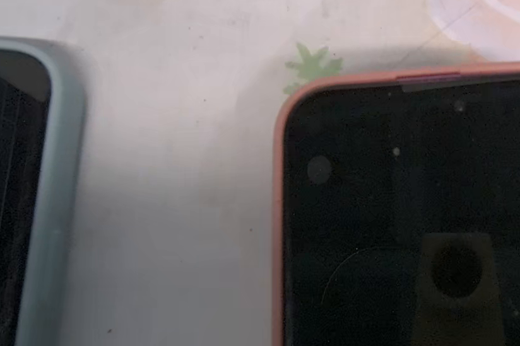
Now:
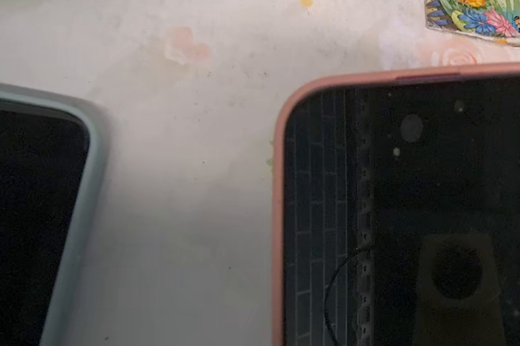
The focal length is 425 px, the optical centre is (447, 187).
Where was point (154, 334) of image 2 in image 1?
[167, 320]
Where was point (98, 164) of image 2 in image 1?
[70, 113]
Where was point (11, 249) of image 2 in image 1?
out of view
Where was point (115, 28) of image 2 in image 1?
out of view
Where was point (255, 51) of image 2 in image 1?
out of view
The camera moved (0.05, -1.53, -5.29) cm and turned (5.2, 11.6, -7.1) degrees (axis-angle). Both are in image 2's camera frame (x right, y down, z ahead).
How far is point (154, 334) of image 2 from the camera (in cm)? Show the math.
Match in image 1: (167, 320)
Lens distortion: small, but non-square pixels can throw off triangulation
Depth by eye ≈ 14.6 cm
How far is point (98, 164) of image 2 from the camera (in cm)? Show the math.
Match in image 1: (70, 113)
Lens distortion: small
With the camera's turn undone = (70, 113) rotated by (-5.2, -11.6, 7.1) degrees = (-96, 77)
Disparity in x = -96 - 98 = -194 px
Pixels from centre = -96 - 447 = -543 px
Depth = (focal length * move right - pixels from centre * move ahead) / disparity = (425 * 0.05 - (-543) * (-5.29)) / (-194) = (21.25 - 2872.47) / (-194) = -2851.22 / (-194) = 14.7 cm
